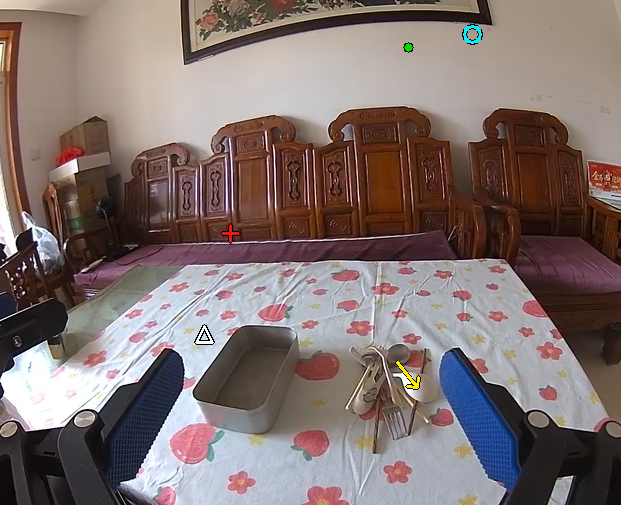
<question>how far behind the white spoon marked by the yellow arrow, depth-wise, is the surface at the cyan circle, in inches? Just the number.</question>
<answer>30.1</answer>
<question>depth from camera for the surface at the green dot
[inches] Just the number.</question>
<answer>51.7</answer>
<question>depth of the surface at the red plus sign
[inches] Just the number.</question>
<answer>69.1</answer>
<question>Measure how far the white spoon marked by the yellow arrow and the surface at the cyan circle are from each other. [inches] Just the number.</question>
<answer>66.5</answer>
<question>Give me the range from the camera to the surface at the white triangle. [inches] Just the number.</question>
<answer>25.6</answer>
